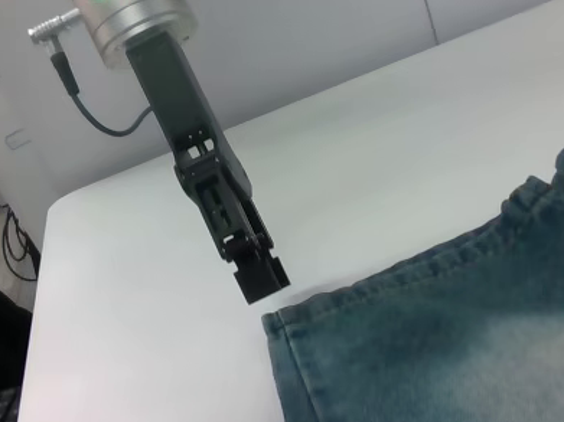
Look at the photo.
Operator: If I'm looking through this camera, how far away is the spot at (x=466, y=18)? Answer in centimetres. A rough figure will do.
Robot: roughly 85 centimetres
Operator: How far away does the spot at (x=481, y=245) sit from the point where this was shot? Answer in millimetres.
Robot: roughly 482 millimetres
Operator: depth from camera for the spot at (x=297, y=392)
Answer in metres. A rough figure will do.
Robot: roughly 0.42 metres
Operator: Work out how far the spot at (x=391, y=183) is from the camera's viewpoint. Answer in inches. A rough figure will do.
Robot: roughly 24 inches
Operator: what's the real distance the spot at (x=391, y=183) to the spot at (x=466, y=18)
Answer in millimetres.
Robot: roughly 318 millimetres
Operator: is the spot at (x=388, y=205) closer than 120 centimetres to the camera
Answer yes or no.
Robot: yes
